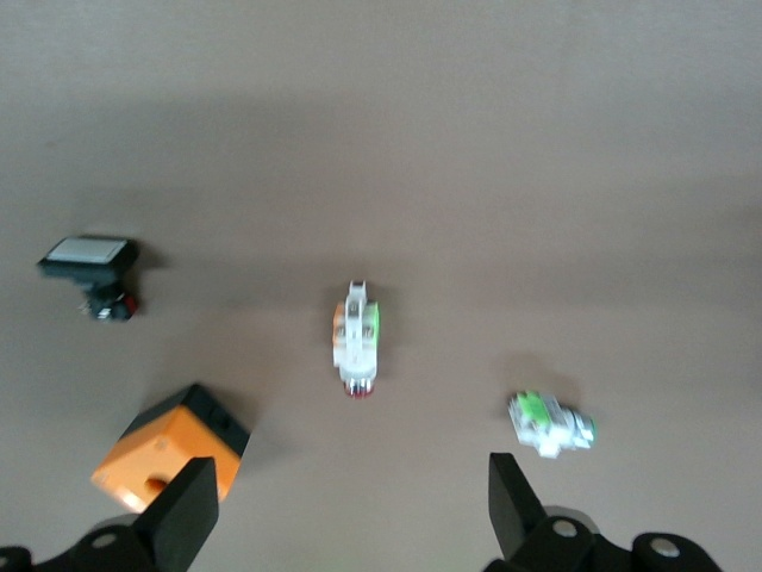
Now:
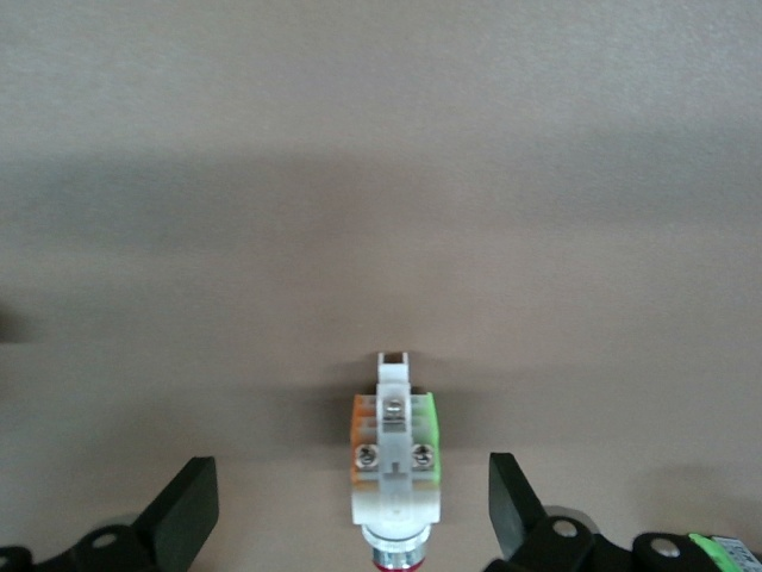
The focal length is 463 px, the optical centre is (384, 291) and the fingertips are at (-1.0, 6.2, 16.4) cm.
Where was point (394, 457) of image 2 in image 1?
[353, 331]
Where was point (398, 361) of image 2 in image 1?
[360, 284]
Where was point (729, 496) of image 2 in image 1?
[549, 370]
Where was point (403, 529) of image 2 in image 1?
[358, 369]
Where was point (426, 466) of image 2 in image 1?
[369, 337]
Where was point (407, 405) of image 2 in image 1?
[360, 305]
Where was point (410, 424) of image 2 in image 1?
[361, 314]
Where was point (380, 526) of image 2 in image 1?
[347, 366]
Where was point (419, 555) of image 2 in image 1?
[368, 386]
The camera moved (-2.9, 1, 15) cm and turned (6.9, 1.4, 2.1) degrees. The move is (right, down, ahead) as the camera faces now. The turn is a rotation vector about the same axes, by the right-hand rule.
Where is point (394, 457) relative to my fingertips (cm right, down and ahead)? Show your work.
Same point in image 1: (353, 331)
Lens distortion: small
Corrected for the turn = (353, 331) rotated by (-6.9, -1.4, -2.1) degrees = (343, 390)
Parallax in y = 390 - 457 = -67 px
Pixels from centre = 390 - 291 = 99 px
Depth = (focal length * move down - pixels from centre * move ahead) / parallax = (463 * 1 - 99 * 15) / (-67) = (463 - 1485) / (-67) = -1022 / (-67) = 15.3 cm
Right of the camera = (x - centre x) * depth / focal length = (394 - 384) * 15.3 / 463 = 0.3 cm
Down from the camera = (y - centre y) * depth / focal length = (457 - 291) * 15.3 / 463 = 5.5 cm
From the fingertips = (right, down, depth) - fingertips = (0.3, 5.5, 15.3) - (-1.0, 6.2, 16.4) = (1.3, -0.7, -1.1) cm
Is that point where the fingertips would close? yes
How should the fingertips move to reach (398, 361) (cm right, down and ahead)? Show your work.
Same point in image 1: (360, 284)
Lens distortion: small
Corrected for the turn = (360, 284) rotated by (-6.9, -1.4, -2.1) degrees = (349, 341)
Parallax in x = 349 - 398 = -49 px
Pixels from centre = 349 - 384 = -35 px
Depth = (focal length * move right - pixels from centre * move ahead) / parallax = (463 * (-2.9) - (-35) * 15) / (-49) = (-1342.7 - (-525)) / (-49) = -817.7 / (-49) = 16.7 cm
Right of the camera = (x - centre x) * depth / focal length = (398 - 384) * 16.7 / 463 = 0.5 cm
Down from the camera = (y - centre y) * depth / focal length = (361 - 291) * 16.7 / 463 = 2.5 cm
From the fingertips = (right, down, depth) - fingertips = (0.5, 2.5, 16.7) - (-1.0, 6.2, 16.4) = (1.5, -3.7, 0.3) cm
Is that point where the fingertips would close? no
